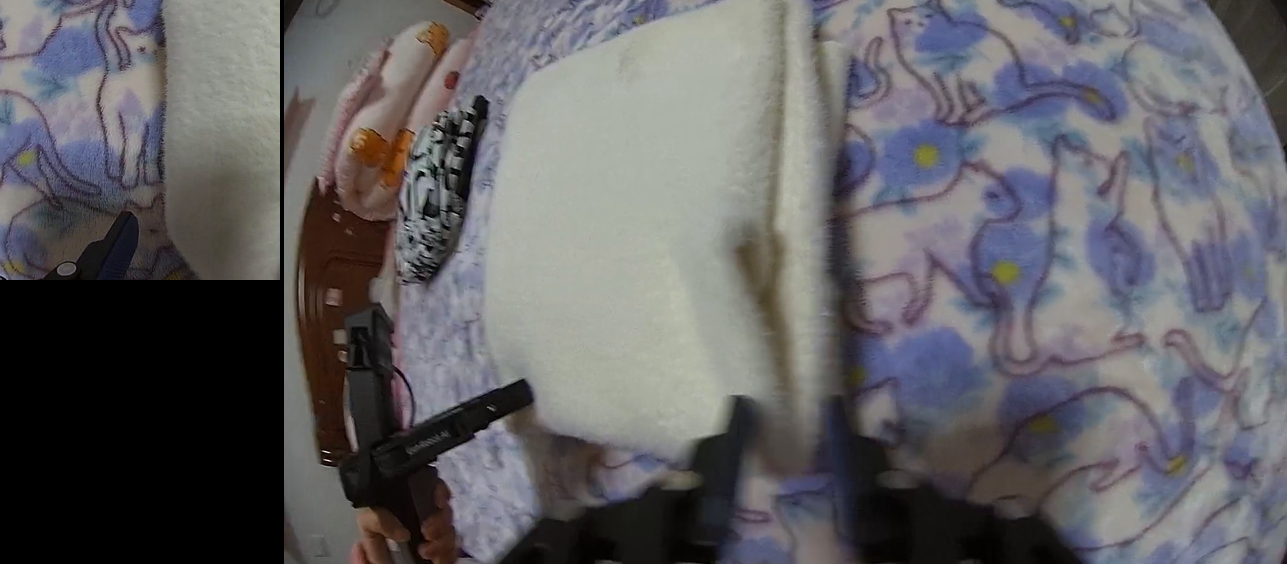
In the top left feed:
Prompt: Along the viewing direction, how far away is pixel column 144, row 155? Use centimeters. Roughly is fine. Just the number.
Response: 16

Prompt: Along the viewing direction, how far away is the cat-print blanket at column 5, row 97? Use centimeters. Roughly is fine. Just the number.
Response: 15

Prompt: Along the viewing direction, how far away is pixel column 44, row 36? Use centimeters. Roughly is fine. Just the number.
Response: 15

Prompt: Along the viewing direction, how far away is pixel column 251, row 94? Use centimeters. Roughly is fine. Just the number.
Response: 11

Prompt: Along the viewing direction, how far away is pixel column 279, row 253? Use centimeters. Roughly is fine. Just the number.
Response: 10

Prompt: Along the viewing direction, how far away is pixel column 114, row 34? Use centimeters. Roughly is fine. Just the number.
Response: 16

